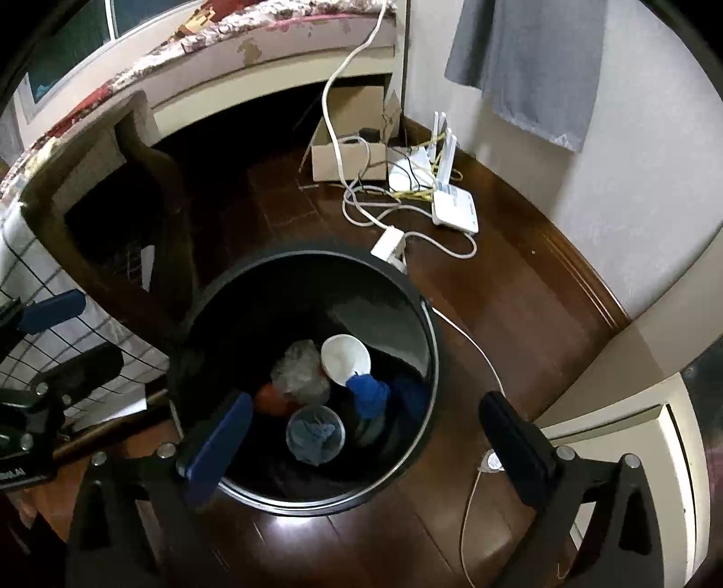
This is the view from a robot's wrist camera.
Question: From the camera's view, does the router sit to the right or to the left of the white bowl at pixel (345, 359)?
Answer: right

Question: width of the white bowl at pixel (345, 359) less than 4 centimetres? Reply YES or NO.
Answer: NO

Question: Tell me whether the white bowl at pixel (345, 359) has to head closer to the camera or farther from the camera to reach the router.
Answer: farther

Question: quick one: in the image, would the router go down or up to get to the blue cloth at pixel (371, 396)?
Answer: down

Question: Compared with the router, is the white bowl at pixel (345, 359) down or up in the picture?
Answer: down

